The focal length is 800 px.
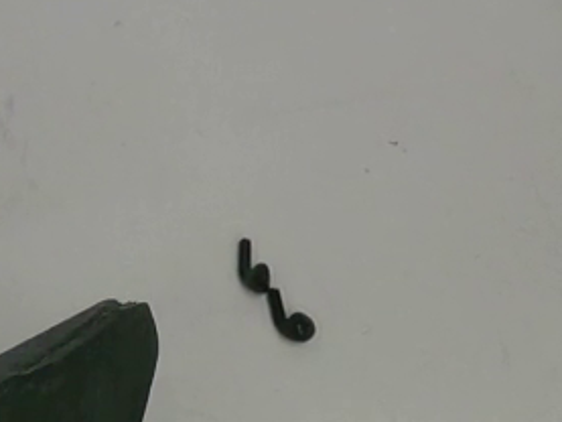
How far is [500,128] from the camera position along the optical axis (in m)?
0.489

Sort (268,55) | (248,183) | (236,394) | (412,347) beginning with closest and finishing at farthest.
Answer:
(236,394) < (412,347) < (248,183) < (268,55)

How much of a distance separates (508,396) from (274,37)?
0.252 m

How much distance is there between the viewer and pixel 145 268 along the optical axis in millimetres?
406

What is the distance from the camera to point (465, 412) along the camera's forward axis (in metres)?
0.396

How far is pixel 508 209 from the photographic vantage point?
46.0 cm

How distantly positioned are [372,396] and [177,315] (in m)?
0.104

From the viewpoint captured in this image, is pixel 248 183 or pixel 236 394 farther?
pixel 248 183

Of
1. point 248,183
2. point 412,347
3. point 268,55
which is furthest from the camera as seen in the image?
point 268,55

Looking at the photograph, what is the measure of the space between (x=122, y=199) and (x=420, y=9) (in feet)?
0.788

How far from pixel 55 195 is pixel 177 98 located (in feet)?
0.291

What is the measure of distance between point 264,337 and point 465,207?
144 mm

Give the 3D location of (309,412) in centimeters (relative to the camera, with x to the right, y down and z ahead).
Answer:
(1.4, 9.8, 38.4)

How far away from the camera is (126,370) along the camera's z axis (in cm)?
14.2

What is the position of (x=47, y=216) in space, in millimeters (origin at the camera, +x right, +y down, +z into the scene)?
(-115, 3, 412)

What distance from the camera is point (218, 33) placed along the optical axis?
48.6 centimetres

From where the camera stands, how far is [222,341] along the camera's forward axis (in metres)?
0.394

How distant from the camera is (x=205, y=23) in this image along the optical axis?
48.8 centimetres

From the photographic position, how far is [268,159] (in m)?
0.449

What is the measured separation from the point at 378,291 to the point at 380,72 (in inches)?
5.84

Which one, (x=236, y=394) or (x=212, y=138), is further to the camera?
(x=212, y=138)

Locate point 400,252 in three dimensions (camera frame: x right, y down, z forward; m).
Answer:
(0.066, 0.023, 0.435)

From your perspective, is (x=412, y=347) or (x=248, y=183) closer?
(x=412, y=347)
